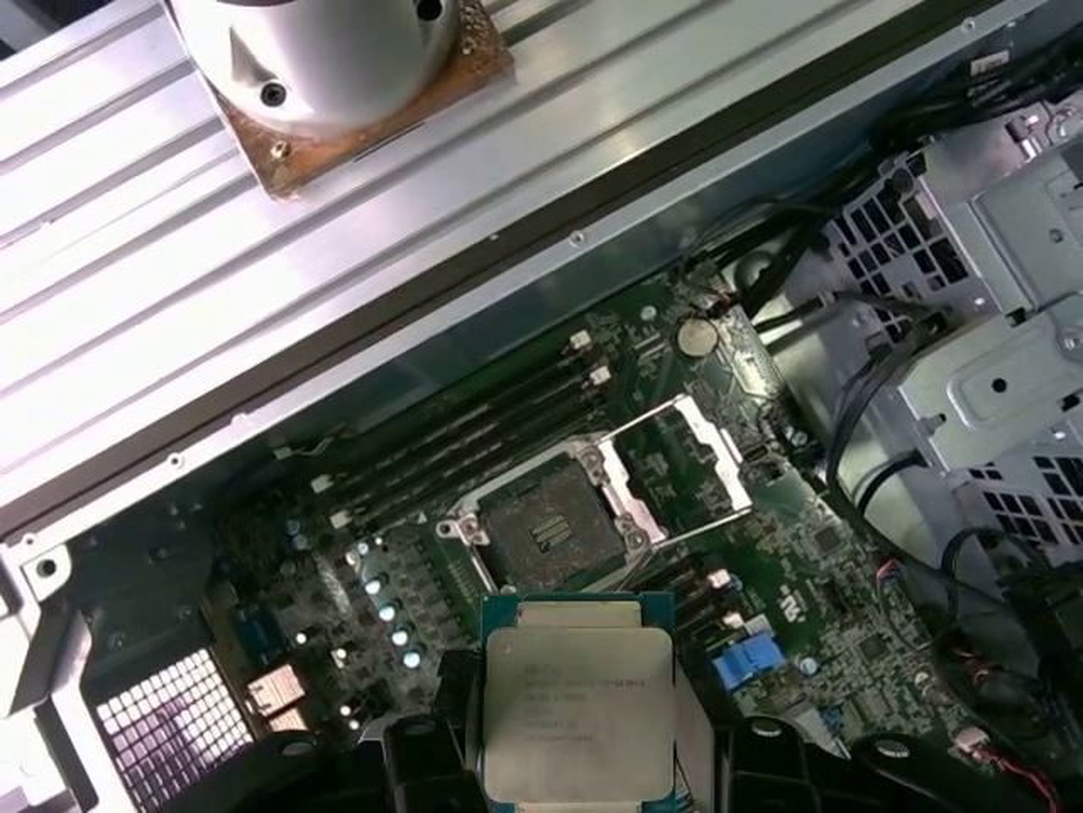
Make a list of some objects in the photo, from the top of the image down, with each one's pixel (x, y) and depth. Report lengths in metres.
silver metal cylinder: [315, 68]; 0.323 m
brown square plate: [283, 163]; 0.369 m
black memory slot: [555, 368]; 0.345 m
black memory slot: [476, 431]; 0.346 m
green computer motherboard: [633, 441]; 0.346 m
black memory slot: [452, 456]; 0.345 m
black memory slot: [437, 483]; 0.345 m
black memory slot: [676, 573]; 0.336 m
black memory slot: [679, 581]; 0.337 m
black memory slot: [687, 610]; 0.335 m
black memory slot: [689, 627]; 0.334 m

